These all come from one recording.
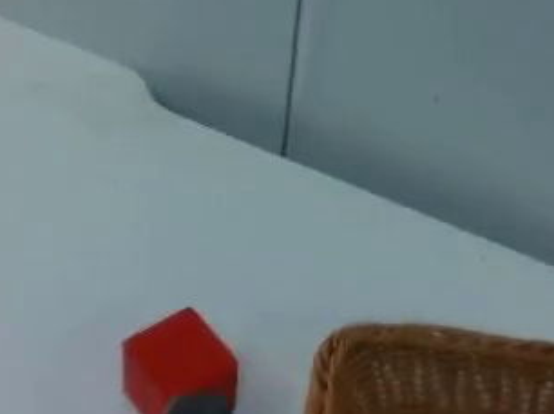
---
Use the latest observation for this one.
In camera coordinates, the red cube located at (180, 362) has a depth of 614 millimeters.
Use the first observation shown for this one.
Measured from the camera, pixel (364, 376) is 627 millimeters away.
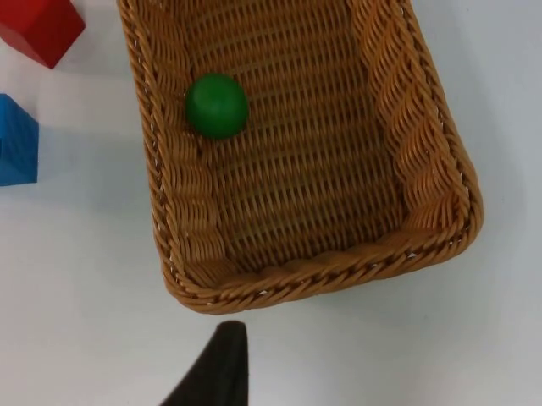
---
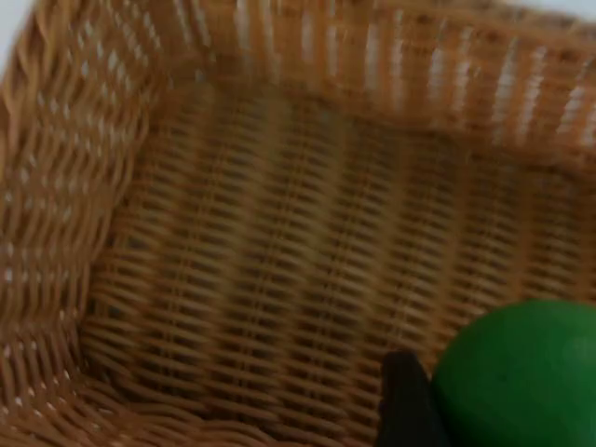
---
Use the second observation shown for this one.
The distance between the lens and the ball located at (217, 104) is 344 millimeters.
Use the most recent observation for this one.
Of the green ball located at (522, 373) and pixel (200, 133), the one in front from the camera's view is the green ball located at (522, 373).
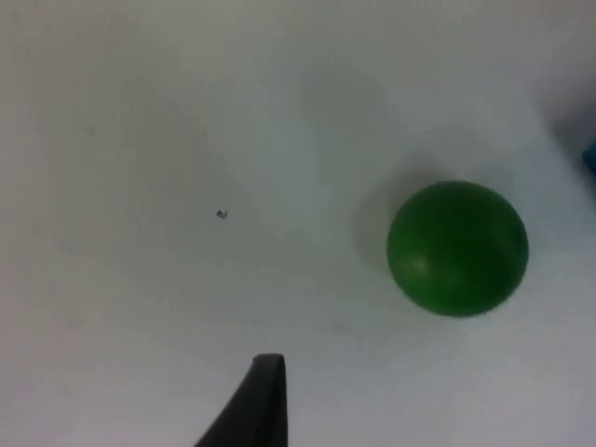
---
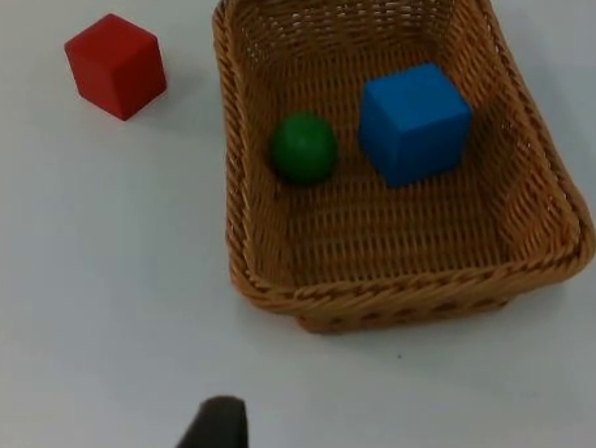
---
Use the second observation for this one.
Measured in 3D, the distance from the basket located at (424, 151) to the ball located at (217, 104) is 138 millimeters.
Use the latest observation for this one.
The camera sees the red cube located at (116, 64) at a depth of 548 millimeters.
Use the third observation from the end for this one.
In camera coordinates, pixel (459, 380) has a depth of 103 millimeters.
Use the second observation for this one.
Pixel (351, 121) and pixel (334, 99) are 21 millimeters apart.
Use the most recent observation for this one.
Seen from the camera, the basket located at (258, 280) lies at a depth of 401 millimeters.
